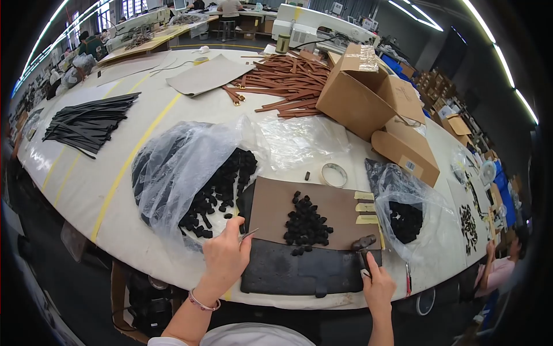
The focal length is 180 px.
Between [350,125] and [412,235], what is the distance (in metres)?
0.462

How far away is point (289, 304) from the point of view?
299 millimetres

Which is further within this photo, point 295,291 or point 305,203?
point 305,203

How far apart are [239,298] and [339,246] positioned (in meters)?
0.252

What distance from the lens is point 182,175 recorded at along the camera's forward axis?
0.965 feet

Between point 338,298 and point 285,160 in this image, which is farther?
point 285,160

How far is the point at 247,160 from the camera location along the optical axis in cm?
46.5

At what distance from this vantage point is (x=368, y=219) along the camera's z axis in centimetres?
42.1

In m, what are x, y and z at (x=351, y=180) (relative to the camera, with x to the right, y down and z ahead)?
(0.239, 0.020, 0.499)

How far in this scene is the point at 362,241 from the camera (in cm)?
35.5

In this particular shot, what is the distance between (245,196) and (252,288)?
0.205 meters

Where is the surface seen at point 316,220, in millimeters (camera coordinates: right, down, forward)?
(100, 108, 387)

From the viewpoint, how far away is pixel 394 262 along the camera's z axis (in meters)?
0.387

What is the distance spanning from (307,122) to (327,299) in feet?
1.805

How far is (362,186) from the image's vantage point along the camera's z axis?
504 mm

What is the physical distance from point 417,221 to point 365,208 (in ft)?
0.942

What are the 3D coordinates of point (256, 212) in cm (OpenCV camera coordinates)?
(-3.5, 8.5, 38.3)

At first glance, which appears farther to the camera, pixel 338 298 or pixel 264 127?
pixel 264 127

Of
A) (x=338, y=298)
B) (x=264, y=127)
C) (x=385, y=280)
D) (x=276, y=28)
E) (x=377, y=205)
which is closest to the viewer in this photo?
(x=385, y=280)

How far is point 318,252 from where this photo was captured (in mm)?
356

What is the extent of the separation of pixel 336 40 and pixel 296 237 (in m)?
1.573

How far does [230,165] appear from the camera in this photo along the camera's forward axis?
1.433 feet

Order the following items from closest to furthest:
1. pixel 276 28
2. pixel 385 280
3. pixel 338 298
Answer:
pixel 385 280
pixel 338 298
pixel 276 28
